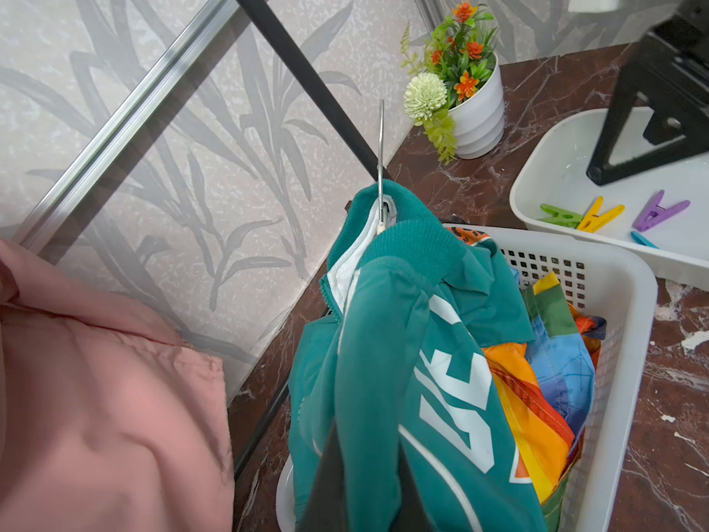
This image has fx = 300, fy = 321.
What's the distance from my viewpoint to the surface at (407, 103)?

45.0 cm

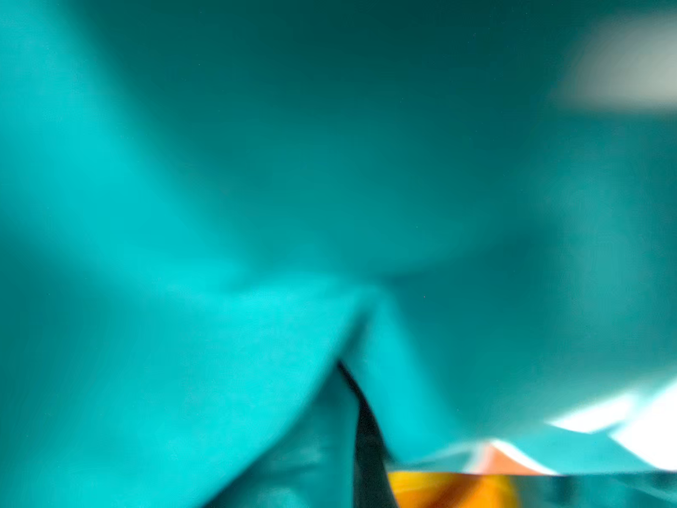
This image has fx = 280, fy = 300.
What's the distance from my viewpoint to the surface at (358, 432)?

7.9 cm

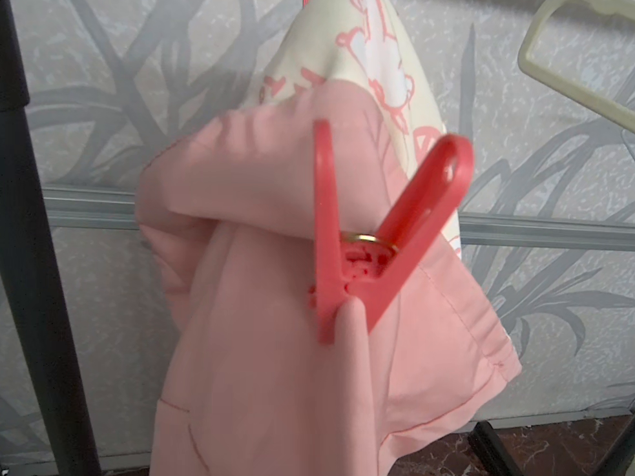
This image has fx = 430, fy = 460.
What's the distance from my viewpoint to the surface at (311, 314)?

11.5 cm

